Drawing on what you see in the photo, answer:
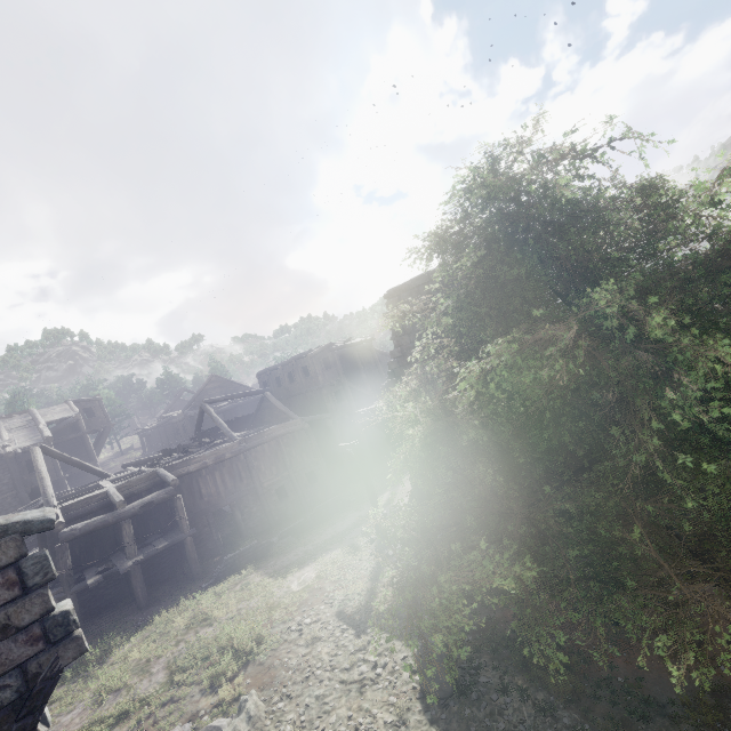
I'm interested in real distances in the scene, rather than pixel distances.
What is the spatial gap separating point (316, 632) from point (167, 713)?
423 cm

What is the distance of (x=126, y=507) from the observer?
1680 centimetres

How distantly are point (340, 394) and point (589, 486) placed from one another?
24150mm

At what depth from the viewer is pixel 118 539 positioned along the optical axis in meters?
17.9

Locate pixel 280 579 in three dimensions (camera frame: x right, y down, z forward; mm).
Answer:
(-3567, 8977, 15320)

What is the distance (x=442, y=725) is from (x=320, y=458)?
1900 cm

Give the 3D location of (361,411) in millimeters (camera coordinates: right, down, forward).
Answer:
(-203, 2347, 18547)

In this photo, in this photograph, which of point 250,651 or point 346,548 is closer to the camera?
point 250,651

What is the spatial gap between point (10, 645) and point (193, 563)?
14.7 meters

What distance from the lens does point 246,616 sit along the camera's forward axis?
13.4 m

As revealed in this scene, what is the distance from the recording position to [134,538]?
16688 millimetres

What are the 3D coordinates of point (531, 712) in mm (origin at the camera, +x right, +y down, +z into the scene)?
(3478, 7254, 7648)

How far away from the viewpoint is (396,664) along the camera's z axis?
379 inches

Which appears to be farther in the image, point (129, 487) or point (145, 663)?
point (129, 487)

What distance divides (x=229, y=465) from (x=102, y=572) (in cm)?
776

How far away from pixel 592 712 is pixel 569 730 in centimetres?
65

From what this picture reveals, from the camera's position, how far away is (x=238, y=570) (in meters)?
17.8

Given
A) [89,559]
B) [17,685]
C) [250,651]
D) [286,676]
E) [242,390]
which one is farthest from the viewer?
[242,390]

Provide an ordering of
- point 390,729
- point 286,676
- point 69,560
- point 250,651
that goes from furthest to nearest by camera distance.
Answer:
point 69,560 → point 250,651 → point 286,676 → point 390,729

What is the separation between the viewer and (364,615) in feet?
39.2

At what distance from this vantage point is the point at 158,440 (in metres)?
45.4

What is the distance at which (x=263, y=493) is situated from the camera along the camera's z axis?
22906 mm

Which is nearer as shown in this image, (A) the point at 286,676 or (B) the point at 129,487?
(A) the point at 286,676
